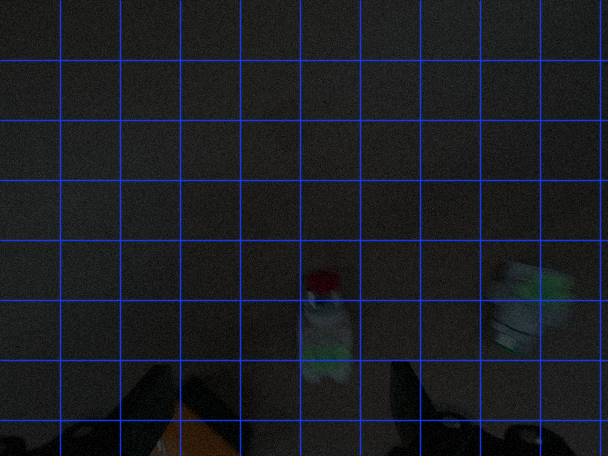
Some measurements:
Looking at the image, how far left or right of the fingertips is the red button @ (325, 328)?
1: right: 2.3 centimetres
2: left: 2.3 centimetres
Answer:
1: right: 2.3 centimetres
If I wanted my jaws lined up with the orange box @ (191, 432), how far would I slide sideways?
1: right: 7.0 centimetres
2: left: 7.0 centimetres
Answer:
2: left: 7.0 centimetres
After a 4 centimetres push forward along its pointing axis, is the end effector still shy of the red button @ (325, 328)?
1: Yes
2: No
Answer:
1: Yes
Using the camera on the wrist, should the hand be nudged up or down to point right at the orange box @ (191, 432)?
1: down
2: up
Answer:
1: down
